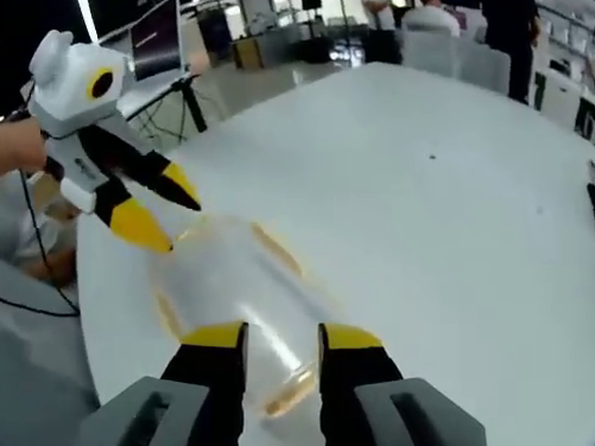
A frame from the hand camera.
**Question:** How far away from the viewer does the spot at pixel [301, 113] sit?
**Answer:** 564 mm

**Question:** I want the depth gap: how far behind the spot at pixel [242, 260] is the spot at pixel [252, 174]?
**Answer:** 121 mm

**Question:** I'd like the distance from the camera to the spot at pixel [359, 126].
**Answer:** 475 mm

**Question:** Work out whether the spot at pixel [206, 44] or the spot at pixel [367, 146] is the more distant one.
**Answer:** the spot at pixel [206, 44]

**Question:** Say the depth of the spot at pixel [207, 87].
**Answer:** 3911 mm

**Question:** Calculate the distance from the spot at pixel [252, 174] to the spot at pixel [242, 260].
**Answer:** 173 mm

